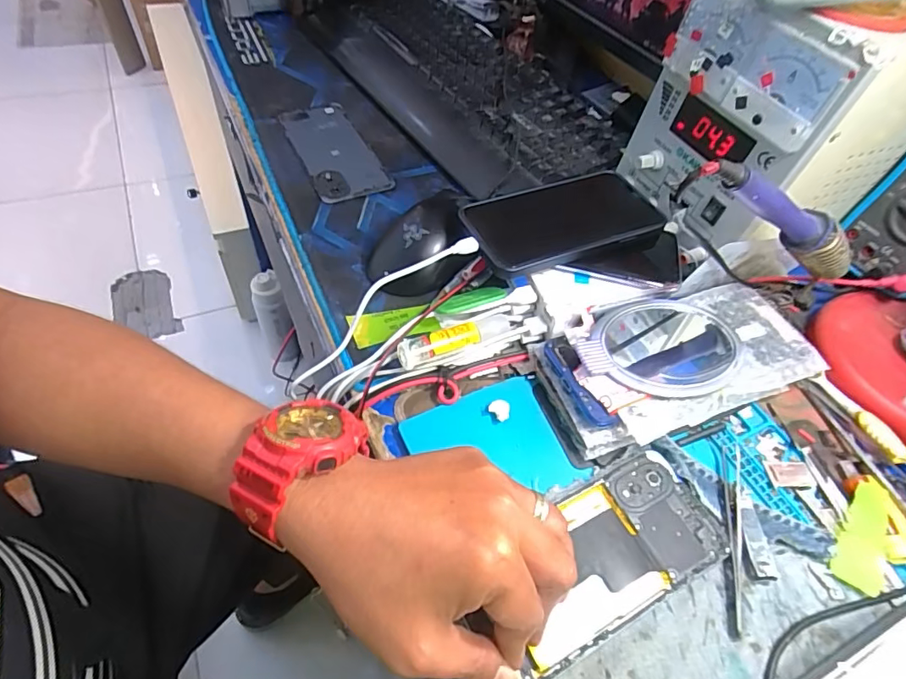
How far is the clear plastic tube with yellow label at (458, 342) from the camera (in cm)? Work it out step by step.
Opposite edges: (397, 357), (508, 317)
Physical size parallel to the image plane ≈ 8.6 cm
Size in pixels = √((508 − 397)² + (357 − 317)²) = 118 px
Focal length ≈ 510 px
Depth = focal length × physical size / size in pixels = 510 × 8.6 / 118 = 37.2 cm
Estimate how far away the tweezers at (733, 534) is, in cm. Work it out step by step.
Opposite edges: (730, 464), (738, 638)
Physical size parallel to the image plane ≈ 10.8 cm
Size in pixels = √((738 − 730)² + (638 − 464)²) = 174 px
Depth = focal length × physical size / size in pixels = 510 × 10.8 / 174 = 31.7 cm
